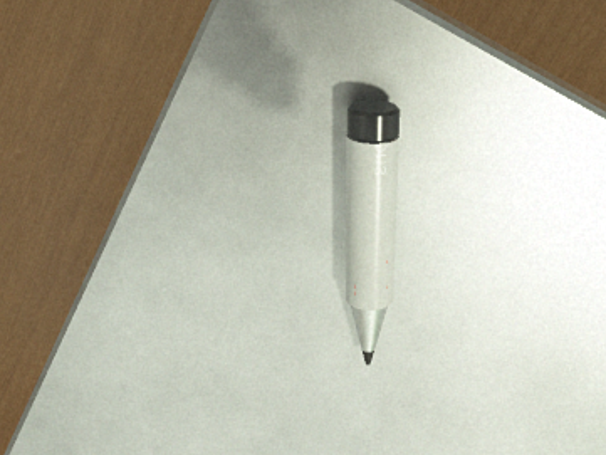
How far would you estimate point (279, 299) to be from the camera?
0.891ft

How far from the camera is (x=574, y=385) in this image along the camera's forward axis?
0.925ft

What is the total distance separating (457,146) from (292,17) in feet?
0.22

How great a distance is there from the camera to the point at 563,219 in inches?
10.01

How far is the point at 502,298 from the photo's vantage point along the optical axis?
0.878 feet

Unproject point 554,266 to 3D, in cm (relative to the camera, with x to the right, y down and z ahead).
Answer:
(8.7, 1.3, 26.2)

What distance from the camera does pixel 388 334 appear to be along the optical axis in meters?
0.28

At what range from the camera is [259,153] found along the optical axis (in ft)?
0.82

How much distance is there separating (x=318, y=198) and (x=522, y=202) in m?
0.07

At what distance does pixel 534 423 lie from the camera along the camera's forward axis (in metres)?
0.29

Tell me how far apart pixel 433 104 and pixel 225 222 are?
0.08m

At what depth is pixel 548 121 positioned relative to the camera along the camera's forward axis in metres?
0.24

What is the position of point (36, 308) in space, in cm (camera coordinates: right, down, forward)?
(-40.7, 12.3, 120.9)
